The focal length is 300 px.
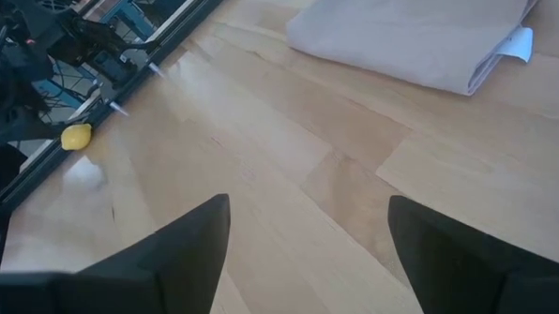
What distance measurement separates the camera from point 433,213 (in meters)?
0.089

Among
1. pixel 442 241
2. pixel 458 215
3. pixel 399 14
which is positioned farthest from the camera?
pixel 399 14

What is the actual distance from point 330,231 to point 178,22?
1.995ft

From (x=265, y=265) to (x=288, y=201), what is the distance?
0.184 ft

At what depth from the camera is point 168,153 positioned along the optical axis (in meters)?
0.418

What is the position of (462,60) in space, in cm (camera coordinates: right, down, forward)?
(14.1, -7.4, 23.1)

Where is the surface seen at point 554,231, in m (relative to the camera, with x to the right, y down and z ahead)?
(0.148, 0.040, 0.159)

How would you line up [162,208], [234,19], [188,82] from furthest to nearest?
[234,19]
[188,82]
[162,208]

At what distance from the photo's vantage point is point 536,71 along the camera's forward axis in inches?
8.30

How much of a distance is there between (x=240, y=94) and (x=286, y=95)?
0.082 metres

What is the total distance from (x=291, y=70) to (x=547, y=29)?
238 millimetres

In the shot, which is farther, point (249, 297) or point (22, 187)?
point (22, 187)

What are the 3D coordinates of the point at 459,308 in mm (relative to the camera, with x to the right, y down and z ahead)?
(43, 36, 71)

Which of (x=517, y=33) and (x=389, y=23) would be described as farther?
(x=389, y=23)

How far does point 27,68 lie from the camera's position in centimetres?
45.0

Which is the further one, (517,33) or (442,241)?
(517,33)

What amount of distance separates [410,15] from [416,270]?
0.287 m

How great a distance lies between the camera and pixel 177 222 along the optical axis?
8.0cm

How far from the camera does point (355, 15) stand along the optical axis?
0.348 meters

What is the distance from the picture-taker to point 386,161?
23.5 centimetres

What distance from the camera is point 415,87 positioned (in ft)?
0.852

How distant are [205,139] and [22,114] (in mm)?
303

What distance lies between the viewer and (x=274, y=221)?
0.261m
